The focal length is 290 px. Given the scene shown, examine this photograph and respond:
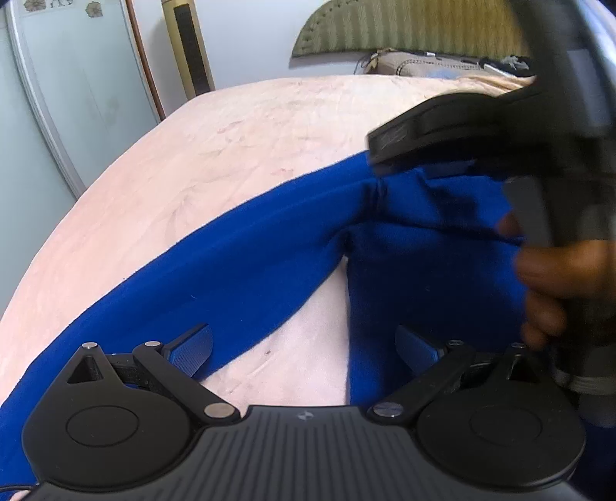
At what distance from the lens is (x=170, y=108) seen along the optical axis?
4.346ft

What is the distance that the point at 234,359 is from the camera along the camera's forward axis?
0.527 feet

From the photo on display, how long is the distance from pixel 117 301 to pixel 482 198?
1.052 ft

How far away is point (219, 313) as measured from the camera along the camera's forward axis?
7.16 inches

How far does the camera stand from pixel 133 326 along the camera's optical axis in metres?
0.179

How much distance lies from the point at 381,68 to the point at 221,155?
1.108 meters

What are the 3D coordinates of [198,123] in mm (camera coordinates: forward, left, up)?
(476, 199, 249)

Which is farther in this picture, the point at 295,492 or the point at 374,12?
the point at 374,12

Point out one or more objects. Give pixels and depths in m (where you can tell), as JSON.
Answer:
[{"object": "beige pillow", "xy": [423, 64], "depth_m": 0.883}, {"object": "blue garment", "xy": [239, 262], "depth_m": 0.203}, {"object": "glass door", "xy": [77, 96]}, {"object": "gold tower fan", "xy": [189, 46], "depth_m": 0.908}, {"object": "pink bed", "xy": [216, 135], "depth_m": 0.414}, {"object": "green headboard", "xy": [404, 30], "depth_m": 1.066}]

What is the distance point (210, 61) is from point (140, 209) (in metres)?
1.294

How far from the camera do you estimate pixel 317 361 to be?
15.5cm

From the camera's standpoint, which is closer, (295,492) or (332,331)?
(295,492)

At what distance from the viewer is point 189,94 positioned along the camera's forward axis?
1062 millimetres

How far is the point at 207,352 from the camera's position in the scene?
0.430 feet

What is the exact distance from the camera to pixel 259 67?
47.98 inches

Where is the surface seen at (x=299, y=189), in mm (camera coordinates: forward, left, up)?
(259, 4, 61)

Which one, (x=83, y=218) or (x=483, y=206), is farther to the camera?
(x=83, y=218)

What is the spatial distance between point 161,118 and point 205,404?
66.43 inches
